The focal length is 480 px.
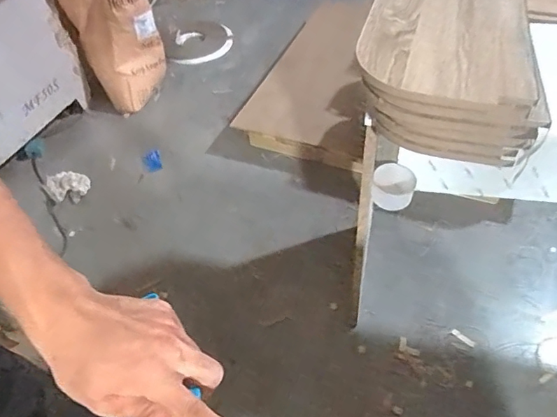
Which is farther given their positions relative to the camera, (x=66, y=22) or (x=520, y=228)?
(x=66, y=22)

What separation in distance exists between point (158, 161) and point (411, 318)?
1.224 metres

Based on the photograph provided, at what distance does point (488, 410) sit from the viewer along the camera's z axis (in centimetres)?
128.0

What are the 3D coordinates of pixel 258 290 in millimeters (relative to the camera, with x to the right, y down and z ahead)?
(-69, 284, 1663)

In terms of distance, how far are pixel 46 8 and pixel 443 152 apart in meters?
1.942

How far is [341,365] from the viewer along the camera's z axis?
4.660 feet

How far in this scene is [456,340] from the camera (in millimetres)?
1430

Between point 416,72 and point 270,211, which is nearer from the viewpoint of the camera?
point 416,72

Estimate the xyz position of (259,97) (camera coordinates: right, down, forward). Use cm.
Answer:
(-9.0, -52.0, 220.4)

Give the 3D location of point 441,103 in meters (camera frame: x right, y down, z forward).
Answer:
(0.243, -0.157, 0.698)

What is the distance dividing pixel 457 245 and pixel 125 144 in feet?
4.946

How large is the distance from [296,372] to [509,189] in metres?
0.790

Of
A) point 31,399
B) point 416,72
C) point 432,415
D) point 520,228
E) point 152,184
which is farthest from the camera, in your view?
point 152,184

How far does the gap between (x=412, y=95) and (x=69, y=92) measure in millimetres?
1946

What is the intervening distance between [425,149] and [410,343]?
82.9cm

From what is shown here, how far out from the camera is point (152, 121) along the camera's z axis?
7.690 feet

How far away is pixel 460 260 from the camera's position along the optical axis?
5.554 ft

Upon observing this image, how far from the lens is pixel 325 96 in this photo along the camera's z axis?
6.750ft

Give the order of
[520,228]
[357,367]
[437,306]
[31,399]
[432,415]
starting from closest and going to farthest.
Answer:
1. [31,399]
2. [432,415]
3. [357,367]
4. [437,306]
5. [520,228]

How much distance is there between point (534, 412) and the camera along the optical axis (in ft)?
4.185

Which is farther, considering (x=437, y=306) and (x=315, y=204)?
(x=315, y=204)

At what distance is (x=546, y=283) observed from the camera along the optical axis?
1589 millimetres

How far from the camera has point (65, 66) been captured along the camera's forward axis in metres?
2.159
